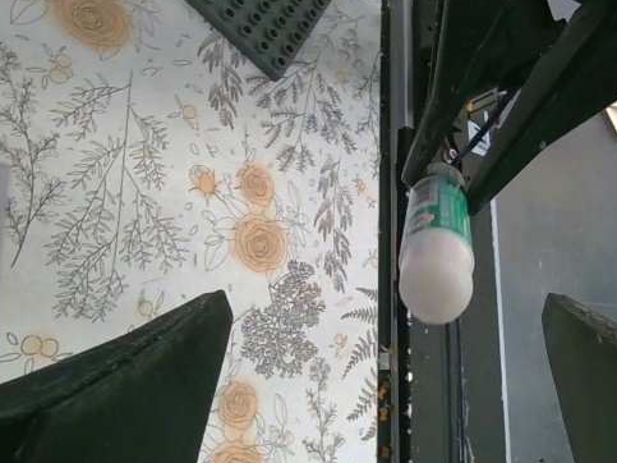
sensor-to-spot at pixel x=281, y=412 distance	0.363 m
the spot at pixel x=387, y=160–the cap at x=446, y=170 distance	0.308 m
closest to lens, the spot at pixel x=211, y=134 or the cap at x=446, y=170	the cap at x=446, y=170
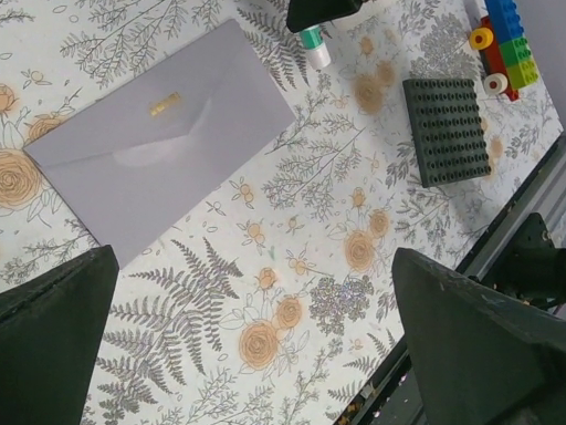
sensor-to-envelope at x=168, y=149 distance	0.381 m
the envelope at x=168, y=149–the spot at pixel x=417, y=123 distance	0.309 m
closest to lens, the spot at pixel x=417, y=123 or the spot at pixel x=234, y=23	the spot at pixel x=234, y=23
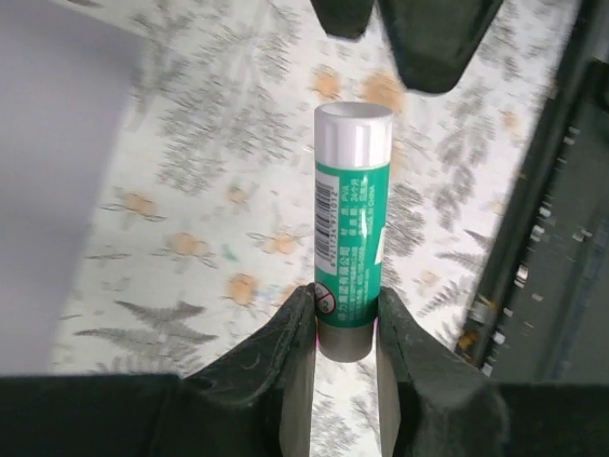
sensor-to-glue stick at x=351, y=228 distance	0.118 m
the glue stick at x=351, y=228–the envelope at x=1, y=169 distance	0.230 m
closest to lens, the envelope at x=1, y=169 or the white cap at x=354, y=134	the white cap
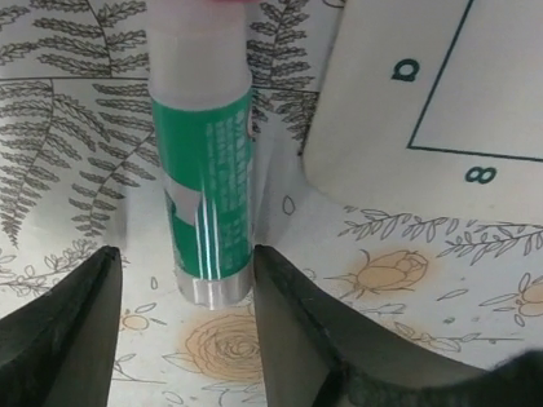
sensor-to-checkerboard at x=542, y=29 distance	0.112 m
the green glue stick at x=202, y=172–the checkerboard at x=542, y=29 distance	0.069 m
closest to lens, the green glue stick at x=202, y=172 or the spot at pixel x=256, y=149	the green glue stick at x=202, y=172
